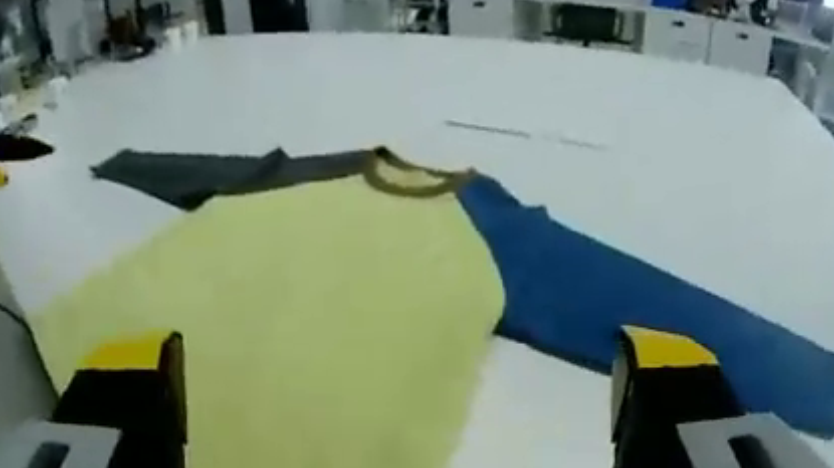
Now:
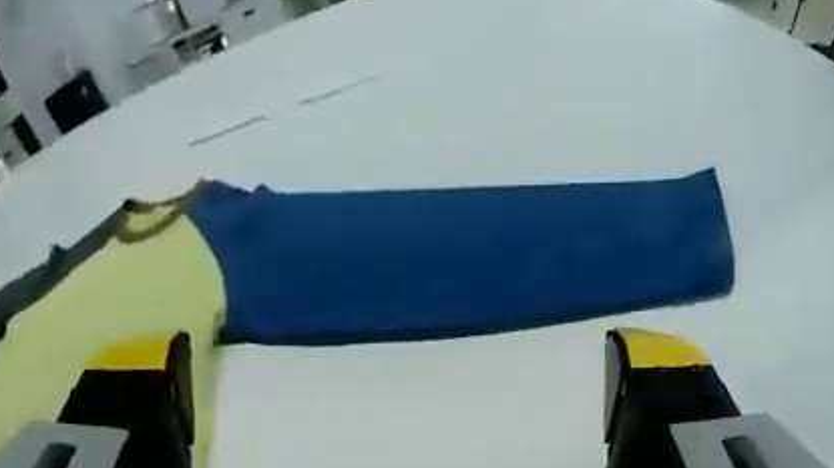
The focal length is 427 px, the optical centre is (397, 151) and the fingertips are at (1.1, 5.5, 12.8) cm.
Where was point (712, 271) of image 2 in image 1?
[825, 420]
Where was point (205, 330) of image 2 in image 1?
[481, 317]
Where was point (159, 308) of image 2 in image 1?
[413, 274]
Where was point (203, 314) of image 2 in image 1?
[477, 301]
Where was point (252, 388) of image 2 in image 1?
[516, 382]
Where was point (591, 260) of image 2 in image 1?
[758, 378]
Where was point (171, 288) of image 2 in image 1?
[430, 259]
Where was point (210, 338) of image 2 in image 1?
[488, 326]
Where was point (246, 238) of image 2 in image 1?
[520, 246]
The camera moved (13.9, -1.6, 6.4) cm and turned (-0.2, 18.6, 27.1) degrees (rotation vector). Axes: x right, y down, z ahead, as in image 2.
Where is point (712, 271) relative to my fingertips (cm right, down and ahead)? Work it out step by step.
Match in image 1: (825, 420)
Lens distortion: too large to triangulate
Depth by eye ≈ 16.0 cm
Right of the camera ≈ 15.3 cm
Down from the camera ≈ 5.8 cm
Offset = (right, down, depth) - fingertips = (15.3, 5.8, 16.0) - (1.1, 5.5, 12.8) = (14.2, 0.3, 3.2) cm
Would the fingertips close on that exact spot? no
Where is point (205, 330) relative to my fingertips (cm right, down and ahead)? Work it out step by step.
Match in image 1: (481, 317)
Lens distortion: too large to triangulate
Depth by eye ≈ 23.4 cm
Right of the camera ≈ -12.2 cm
Down from the camera ≈ 11.4 cm
Offset = (right, down, depth) - fingertips = (-12.2, 11.4, 23.4) - (1.1, 5.5, 12.8) = (-13.3, 5.9, 10.6) cm
Would the fingertips close on that exact spot? no
